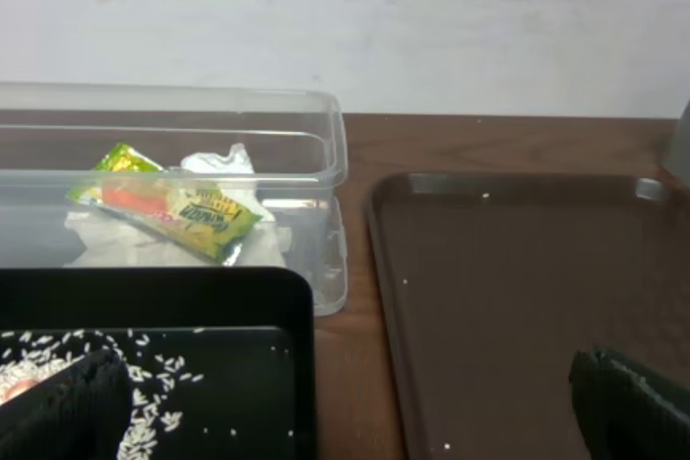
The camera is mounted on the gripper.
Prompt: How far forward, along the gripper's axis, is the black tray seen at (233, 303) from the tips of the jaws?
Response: 0.182 m

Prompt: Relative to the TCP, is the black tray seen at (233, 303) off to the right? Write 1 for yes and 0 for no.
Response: 0

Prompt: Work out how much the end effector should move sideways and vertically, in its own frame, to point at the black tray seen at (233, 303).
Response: left by 0.069 m, down by 0.127 m

